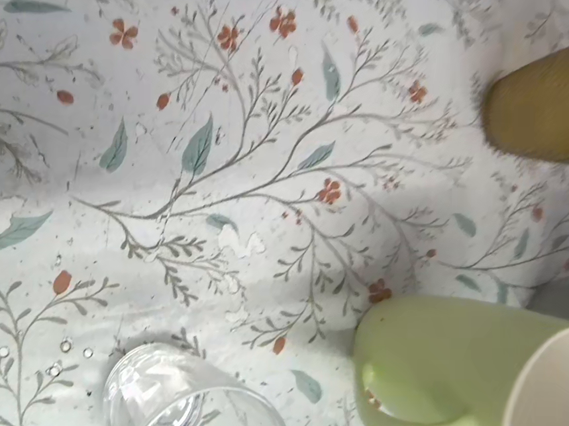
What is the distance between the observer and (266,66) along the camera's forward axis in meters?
0.257

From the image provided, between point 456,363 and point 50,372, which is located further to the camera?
point 456,363

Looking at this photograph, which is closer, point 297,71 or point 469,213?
point 297,71

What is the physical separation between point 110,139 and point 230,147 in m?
0.067

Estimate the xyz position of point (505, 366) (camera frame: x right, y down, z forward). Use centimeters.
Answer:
(9.1, 6.2, 21.8)

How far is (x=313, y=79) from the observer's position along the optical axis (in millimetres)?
274

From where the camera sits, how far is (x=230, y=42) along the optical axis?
9.61 inches

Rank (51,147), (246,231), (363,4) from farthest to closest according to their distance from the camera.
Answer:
(363,4)
(246,231)
(51,147)

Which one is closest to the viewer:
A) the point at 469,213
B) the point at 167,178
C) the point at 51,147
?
the point at 51,147

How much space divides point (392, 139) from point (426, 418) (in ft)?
0.511

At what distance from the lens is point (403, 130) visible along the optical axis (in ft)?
1.029

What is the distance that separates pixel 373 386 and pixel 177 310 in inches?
4.65

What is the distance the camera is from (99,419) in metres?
0.214

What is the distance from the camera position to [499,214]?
367 mm

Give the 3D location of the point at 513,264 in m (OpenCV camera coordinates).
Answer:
(0.162, 0.037, 0.379)

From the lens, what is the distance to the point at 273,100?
26.0 cm

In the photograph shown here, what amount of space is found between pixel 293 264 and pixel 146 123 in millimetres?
117

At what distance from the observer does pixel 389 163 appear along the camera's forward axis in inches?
12.18

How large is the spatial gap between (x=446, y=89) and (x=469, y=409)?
196 mm

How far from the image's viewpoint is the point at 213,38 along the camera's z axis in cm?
23.8

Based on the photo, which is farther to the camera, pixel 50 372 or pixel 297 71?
pixel 297 71

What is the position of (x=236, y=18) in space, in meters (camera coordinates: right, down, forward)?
(-0.029, -0.099, 0.245)

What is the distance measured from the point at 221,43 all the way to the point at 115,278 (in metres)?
0.131
